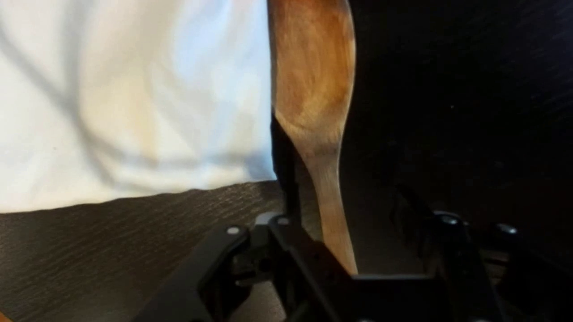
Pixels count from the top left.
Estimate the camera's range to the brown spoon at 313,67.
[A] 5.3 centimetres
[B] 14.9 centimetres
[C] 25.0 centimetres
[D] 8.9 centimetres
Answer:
[B]
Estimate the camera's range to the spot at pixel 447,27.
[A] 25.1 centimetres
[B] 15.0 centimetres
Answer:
[B]
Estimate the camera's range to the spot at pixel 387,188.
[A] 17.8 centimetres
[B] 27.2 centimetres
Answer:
[A]
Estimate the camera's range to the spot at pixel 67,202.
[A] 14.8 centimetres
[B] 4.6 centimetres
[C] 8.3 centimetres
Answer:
[A]
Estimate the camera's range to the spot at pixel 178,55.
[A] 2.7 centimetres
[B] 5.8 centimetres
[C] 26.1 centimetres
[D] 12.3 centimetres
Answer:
[D]
